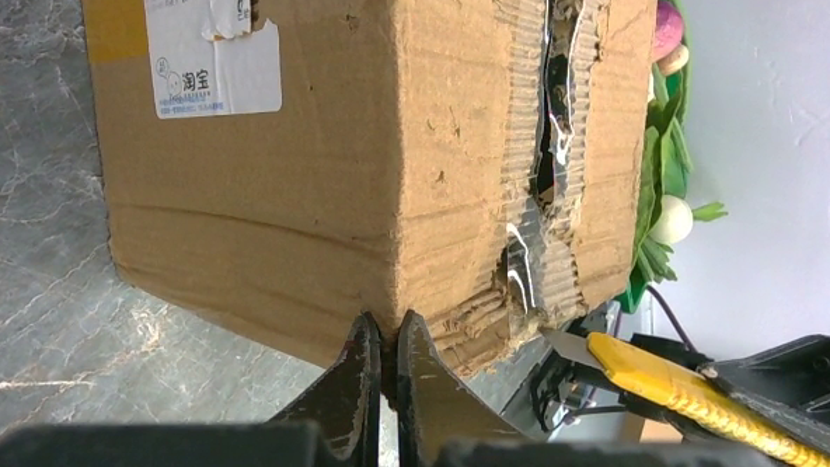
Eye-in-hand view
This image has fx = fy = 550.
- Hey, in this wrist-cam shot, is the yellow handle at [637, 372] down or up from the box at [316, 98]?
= down
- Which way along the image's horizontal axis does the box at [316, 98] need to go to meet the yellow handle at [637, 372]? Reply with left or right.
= right
